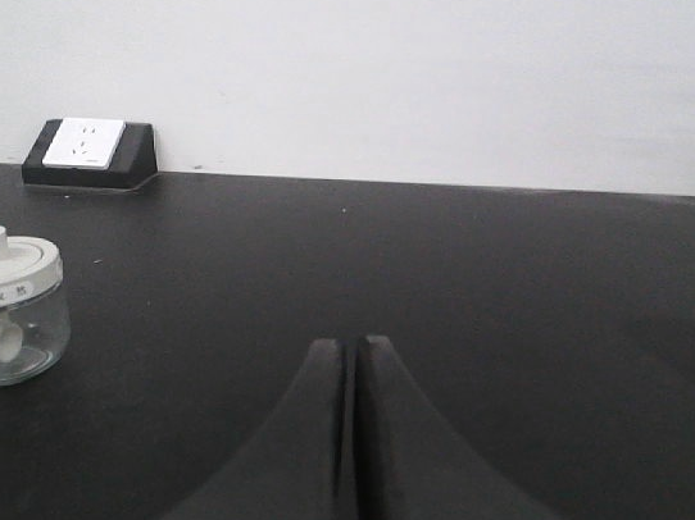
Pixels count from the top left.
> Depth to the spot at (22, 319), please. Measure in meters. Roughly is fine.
0.42 m
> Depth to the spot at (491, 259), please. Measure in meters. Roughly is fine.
0.66 m
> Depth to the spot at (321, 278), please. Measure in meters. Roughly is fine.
0.61 m
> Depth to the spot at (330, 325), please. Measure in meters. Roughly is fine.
0.53 m
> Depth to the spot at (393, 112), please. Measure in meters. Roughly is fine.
0.86 m
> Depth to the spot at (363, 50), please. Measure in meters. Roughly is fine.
0.82 m
